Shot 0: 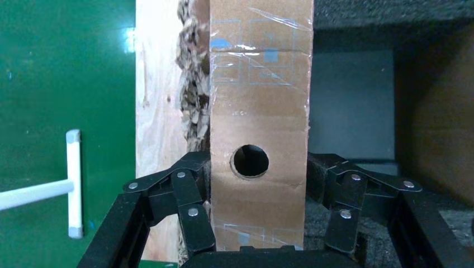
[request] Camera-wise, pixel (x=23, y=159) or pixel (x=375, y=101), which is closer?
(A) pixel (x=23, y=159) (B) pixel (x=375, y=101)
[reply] B
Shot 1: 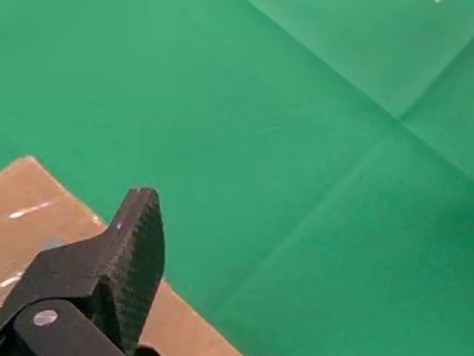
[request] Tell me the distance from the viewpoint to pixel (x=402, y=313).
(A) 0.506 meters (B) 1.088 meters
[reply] A
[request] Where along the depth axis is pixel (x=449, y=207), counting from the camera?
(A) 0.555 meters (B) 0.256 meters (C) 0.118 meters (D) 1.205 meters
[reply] A
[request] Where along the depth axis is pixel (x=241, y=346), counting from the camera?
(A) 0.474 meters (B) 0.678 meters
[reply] A
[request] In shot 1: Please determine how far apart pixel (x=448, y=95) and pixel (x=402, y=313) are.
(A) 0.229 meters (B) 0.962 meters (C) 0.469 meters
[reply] A
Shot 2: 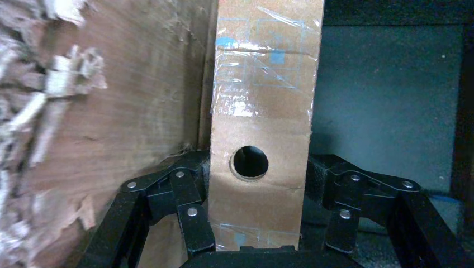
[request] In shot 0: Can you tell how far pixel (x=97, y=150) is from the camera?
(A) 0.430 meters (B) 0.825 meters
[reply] A
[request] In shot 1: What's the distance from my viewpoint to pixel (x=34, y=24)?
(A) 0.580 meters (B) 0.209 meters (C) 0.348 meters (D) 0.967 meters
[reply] A
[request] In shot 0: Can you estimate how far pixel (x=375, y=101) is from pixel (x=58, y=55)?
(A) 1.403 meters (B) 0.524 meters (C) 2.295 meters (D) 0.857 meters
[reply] B
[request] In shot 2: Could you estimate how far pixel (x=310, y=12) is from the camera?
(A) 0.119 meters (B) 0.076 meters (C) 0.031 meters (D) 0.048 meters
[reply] A
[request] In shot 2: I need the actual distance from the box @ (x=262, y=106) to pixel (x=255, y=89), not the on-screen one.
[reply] 0.009 meters
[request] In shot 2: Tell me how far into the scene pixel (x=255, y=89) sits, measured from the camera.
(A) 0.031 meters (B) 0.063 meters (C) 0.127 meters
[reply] C
